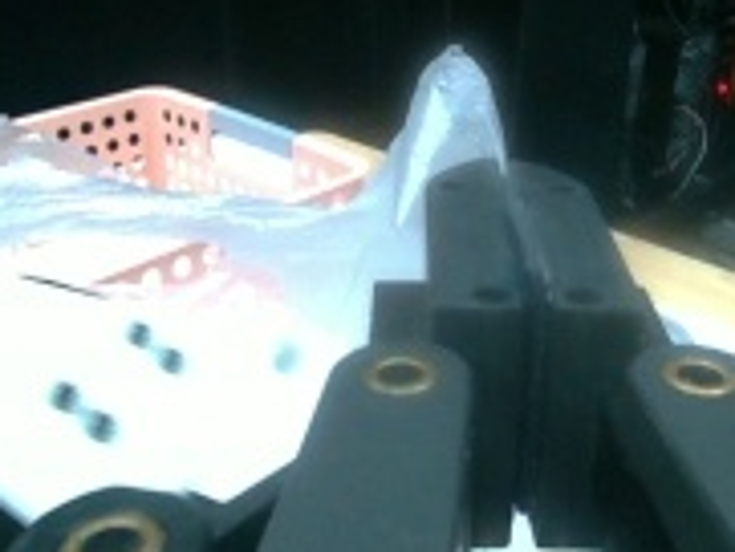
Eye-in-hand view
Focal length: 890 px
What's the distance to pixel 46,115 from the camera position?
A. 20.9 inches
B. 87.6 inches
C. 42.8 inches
A.
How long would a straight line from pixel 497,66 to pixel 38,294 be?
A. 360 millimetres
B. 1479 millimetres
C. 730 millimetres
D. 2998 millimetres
B.
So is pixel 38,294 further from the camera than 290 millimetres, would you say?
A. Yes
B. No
B.
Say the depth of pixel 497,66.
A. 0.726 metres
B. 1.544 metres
B.
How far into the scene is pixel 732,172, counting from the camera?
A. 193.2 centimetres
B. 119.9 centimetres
A.
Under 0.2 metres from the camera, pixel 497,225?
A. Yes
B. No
A.
